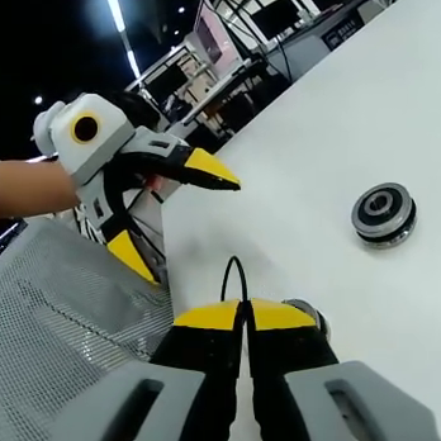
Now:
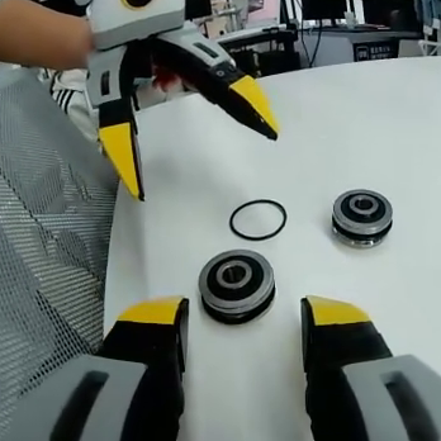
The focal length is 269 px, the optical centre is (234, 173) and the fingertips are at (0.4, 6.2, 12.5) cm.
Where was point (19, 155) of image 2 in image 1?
[72, 290]
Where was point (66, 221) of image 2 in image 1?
[147, 326]
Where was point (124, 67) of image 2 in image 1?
[107, 189]
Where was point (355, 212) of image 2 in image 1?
[373, 215]
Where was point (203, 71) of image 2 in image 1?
[162, 164]
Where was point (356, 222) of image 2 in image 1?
[379, 224]
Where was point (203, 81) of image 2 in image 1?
[169, 171]
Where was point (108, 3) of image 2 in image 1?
[67, 147]
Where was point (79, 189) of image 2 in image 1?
[144, 296]
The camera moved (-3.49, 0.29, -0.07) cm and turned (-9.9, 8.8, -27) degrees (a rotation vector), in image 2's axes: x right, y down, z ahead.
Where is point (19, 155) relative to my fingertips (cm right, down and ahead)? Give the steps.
Same point in image 1: (72, 290)
Lens distortion: too large to triangulate
Depth ≈ 17.6 cm
Right of the camera ≈ -18.5 cm
Down from the camera ≈ -1.6 cm
Offset = (right, down, depth) - fingertips = (-18.5, -1.6, 17.6) - (0.4, 6.2, 12.5) = (-18.9, -7.8, 5.1) cm
If I closed now, would that point be between the fingertips? no
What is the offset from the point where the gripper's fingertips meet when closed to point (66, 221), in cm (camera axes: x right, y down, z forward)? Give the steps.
Same point in image 1: (147, 326)
Lens distortion: too large to triangulate
Depth ≈ 19.5 cm
Right of the camera ≈ -14.4 cm
Down from the camera ≈ 4.0 cm
Offset = (right, down, depth) - fingertips = (-14.4, 4.0, 19.5) - (0.4, 6.2, 12.5) = (-14.8, -2.2, 7.0) cm
If I closed now, would that point be between the fingertips? no
